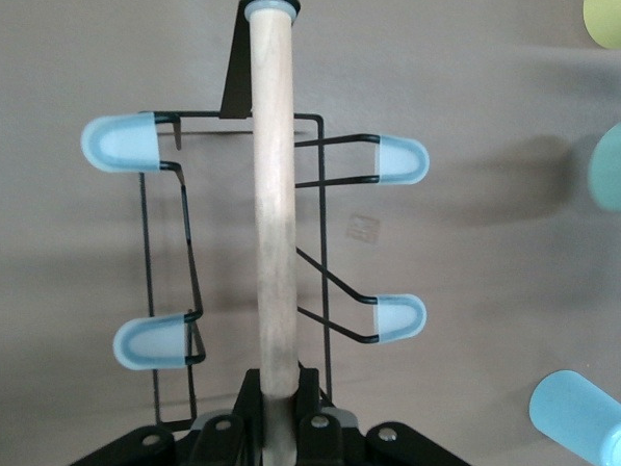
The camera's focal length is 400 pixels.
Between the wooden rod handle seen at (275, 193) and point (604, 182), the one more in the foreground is the wooden rod handle seen at (275, 193).
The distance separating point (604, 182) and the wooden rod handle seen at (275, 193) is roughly 366 millimeters.
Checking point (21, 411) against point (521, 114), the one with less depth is point (21, 411).
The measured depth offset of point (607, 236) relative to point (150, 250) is 87 millimeters.
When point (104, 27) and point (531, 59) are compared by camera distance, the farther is point (531, 59).
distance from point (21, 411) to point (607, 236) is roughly 597 millimeters
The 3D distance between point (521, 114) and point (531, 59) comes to 53 millimeters.
